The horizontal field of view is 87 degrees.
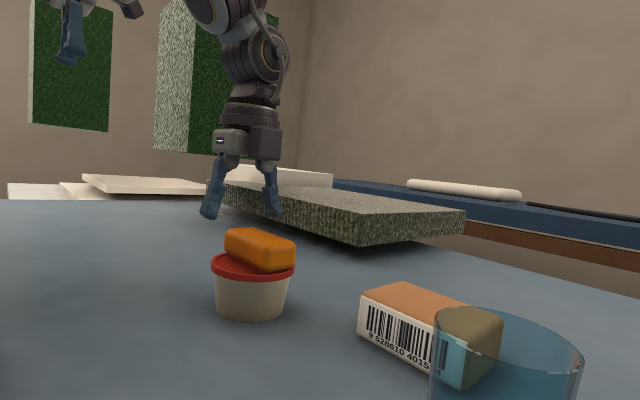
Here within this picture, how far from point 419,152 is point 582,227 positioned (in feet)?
6.83

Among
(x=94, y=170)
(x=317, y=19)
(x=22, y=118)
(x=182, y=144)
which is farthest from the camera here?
(x=317, y=19)

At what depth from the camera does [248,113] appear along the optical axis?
0.37m

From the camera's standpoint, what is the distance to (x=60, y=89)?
126.9 cm

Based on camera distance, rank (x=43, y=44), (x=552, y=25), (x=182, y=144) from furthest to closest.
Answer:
(x=552, y=25) > (x=43, y=44) > (x=182, y=144)

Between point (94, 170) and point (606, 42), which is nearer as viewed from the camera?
point (606, 42)

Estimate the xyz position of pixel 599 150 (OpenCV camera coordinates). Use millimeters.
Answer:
(1741, -308, 2095)

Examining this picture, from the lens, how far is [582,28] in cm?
216.2

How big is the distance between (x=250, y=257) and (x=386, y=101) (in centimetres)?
312.2

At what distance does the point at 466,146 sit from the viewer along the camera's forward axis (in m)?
2.69

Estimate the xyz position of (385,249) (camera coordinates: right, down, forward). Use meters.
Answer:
(0.166, 0.126, 0.855)

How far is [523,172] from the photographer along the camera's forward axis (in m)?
2.40

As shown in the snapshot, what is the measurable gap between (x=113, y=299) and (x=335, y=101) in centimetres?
357.7

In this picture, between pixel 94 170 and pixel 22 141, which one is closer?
pixel 22 141

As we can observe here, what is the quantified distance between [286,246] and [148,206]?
900 mm

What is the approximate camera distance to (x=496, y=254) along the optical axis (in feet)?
8.28

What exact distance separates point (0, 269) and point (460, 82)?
2957mm

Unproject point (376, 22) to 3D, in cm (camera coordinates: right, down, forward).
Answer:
(56.3, -176.9, 335.2)

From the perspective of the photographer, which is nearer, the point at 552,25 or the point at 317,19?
the point at 552,25

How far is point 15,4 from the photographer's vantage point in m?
2.32

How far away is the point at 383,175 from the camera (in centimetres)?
327.4

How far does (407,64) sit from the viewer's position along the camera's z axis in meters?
3.09

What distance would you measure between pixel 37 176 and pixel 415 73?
125.03 inches
